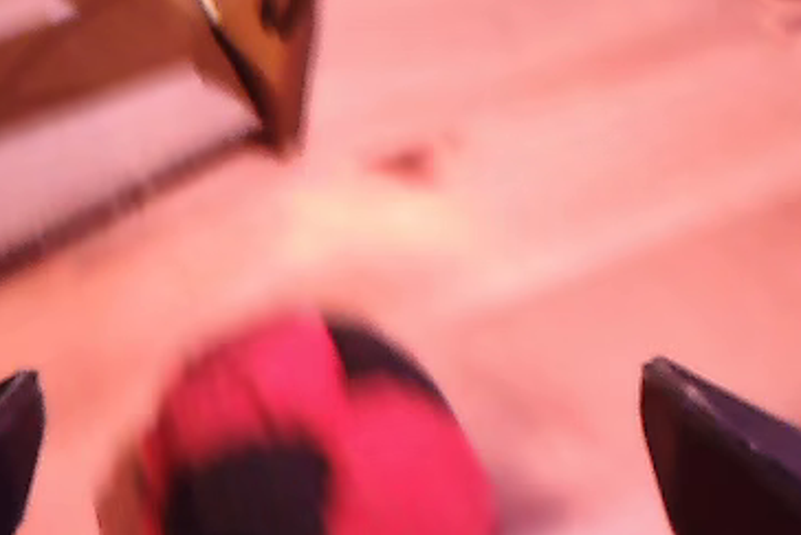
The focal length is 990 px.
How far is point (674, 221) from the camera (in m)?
0.233
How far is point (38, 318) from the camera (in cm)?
19.8
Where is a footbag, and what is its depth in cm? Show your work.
Position in the image: (306, 520)
Edges: (147, 509), (492, 499)
Size in pixels = √((492 - 147)² + (509 - 499)²) = 345 px
True size ≈ 5.1 cm
Distance = focal length × true size / size in pixels = 990 × 5.1 / 345 = 14.6 cm
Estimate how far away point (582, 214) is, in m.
0.231
